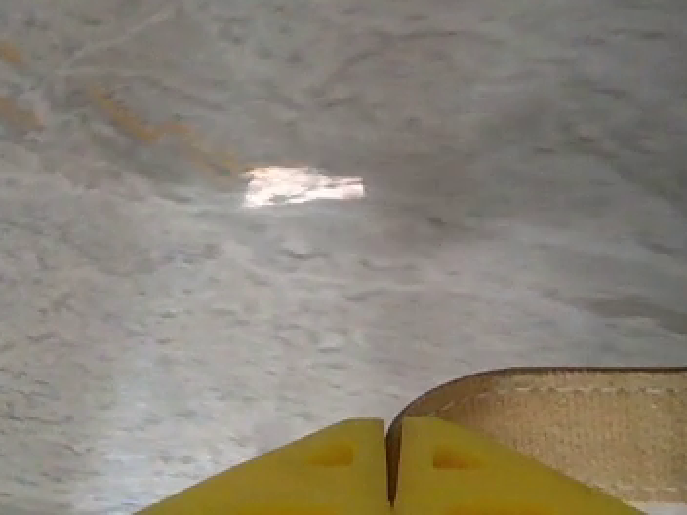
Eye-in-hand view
Of the point at 406,88 and the point at 299,311, the more remote from the camera is the point at 299,311.
The point at 346,350 and the point at 356,137 differ in depth, and the closer of them is the point at 356,137.
Of the point at 141,20 and the point at 202,383, the one sitting further away is the point at 202,383.
The distance between the lens and the point at 502,506 is 7.2 cm.
The segment joining the point at 141,20 and the point at 406,88 has a length of 4.0 cm.
The Euclidean distance from the point at 356,137 to the point at 346,350 measures 4.3 cm.
